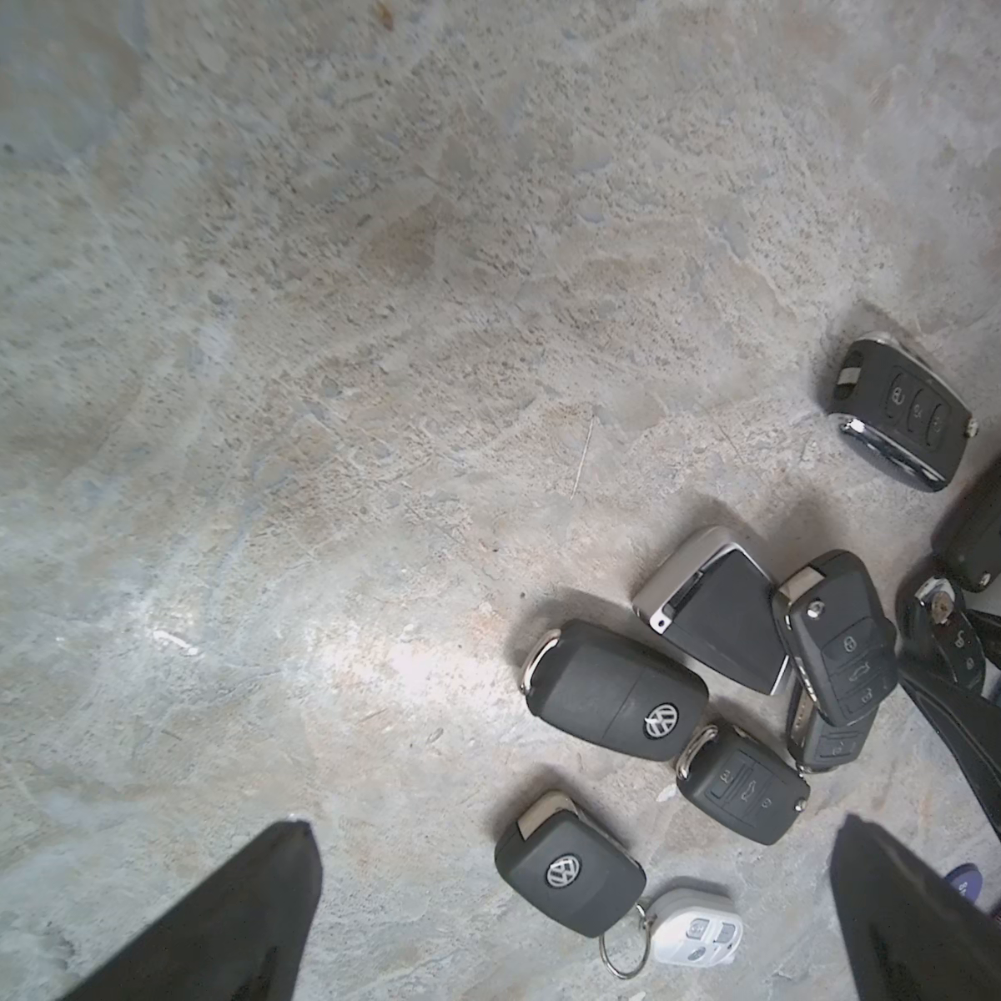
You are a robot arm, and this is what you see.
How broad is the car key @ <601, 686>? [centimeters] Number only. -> 3.3
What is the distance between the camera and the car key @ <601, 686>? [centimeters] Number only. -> 17.4
